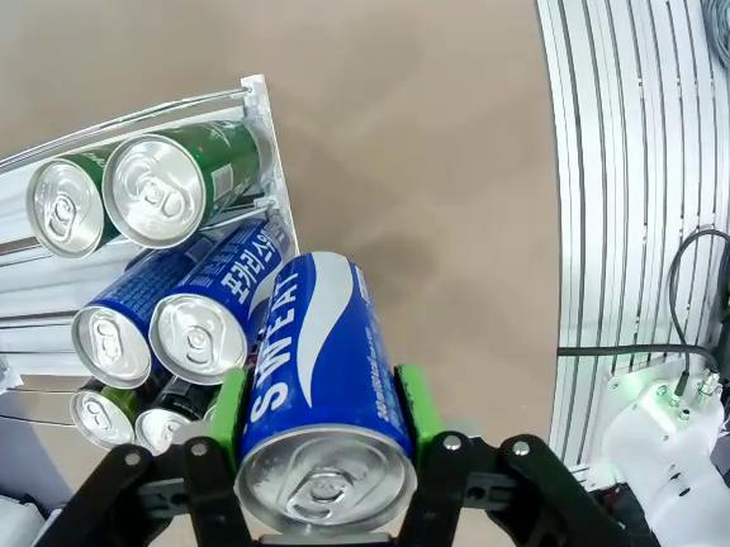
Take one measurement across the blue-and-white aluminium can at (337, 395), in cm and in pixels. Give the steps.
Actual size ≈ 4.4 cm
Opposite edges: (251, 388), (399, 400)
Size in pixels = √((399 - 251)² + (400 - 388)²) = 148 px
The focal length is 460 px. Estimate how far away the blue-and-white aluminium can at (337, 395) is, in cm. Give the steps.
Distance from the camera = focal length × actual size / size in pixels = 460 × 4.4 / 148 = 13.7 cm
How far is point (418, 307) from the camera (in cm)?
35.5
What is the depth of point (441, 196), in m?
0.33
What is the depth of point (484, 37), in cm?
28.4
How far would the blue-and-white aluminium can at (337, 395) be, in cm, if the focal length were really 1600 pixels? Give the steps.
Distance from the camera = focal length × actual size / size in pixels = 1600 × 4.4 / 148 = 47.6 cm
